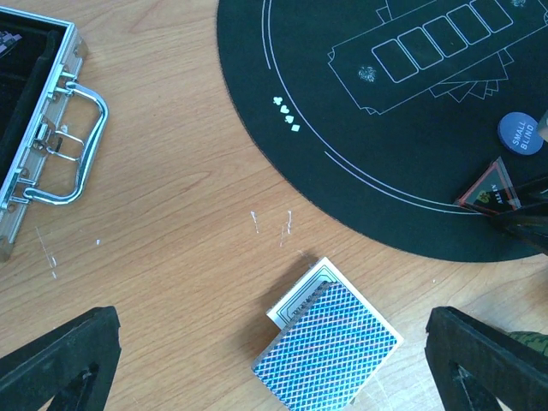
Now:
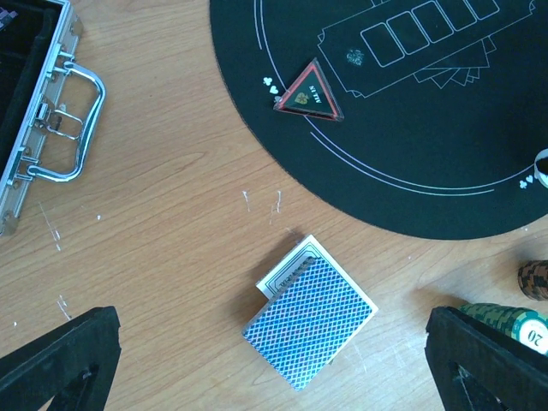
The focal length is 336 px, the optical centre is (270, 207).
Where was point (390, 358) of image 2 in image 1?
[418, 396]
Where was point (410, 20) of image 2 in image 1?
[422, 35]
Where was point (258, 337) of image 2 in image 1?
[269, 373]
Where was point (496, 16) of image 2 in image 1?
[510, 29]
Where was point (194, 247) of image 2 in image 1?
[199, 273]
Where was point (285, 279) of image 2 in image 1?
[298, 307]
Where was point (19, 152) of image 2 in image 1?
[15, 174]
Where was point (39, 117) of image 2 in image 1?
[38, 138]
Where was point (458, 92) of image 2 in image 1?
[477, 105]
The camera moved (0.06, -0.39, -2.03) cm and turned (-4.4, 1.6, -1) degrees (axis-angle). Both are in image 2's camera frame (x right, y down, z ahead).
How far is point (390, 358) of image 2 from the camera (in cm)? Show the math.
In image 1: (418, 396)
Lens distortion: small
Without the rotation = (418, 396) rotated by (4.4, -1.6, 1) degrees = (399, 364)
Shift in x = 399 - 390 = 9 px, too small to triangulate
Depth by eye ≈ 30.3 cm
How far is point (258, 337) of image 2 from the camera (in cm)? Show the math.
In image 1: (269, 373)
Lens distortion: small
Without the rotation = (269, 373) rotated by (4.4, -1.6, 1) degrees = (257, 342)
Shift in y = 342 - 337 = 5 px, too small to triangulate
Depth by eye ≈ 25.9 cm
